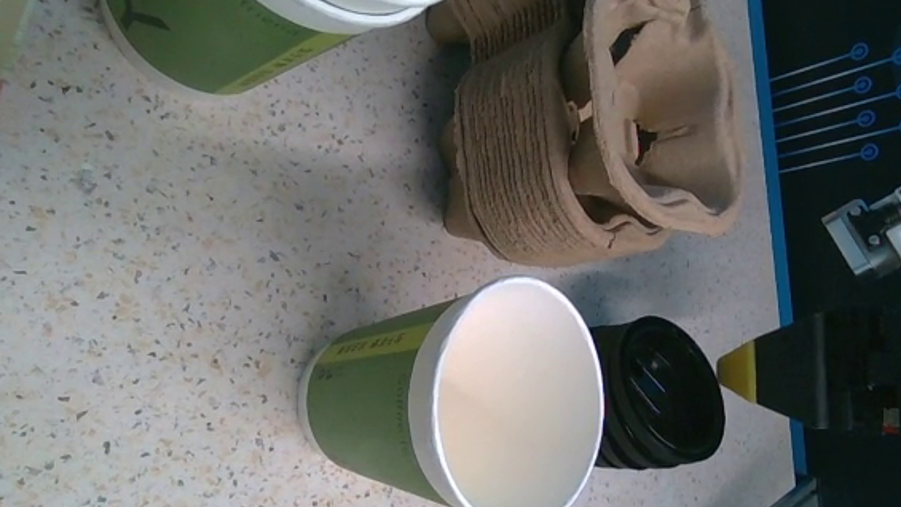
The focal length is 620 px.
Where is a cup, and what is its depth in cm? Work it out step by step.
Position in the image: (463, 402)
Opposite edges: (343, 335), (598, 437)
Span in the image = √((598 - 343)² + (437 - 335)²) = 275 px
Real span ≈ 11.2 cm
Distance = focal length × real span / span in the image = 620 × 11.2 / 275 = 25.3 cm
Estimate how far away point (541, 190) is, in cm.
26.3
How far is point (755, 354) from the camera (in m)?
0.342
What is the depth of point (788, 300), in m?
0.723
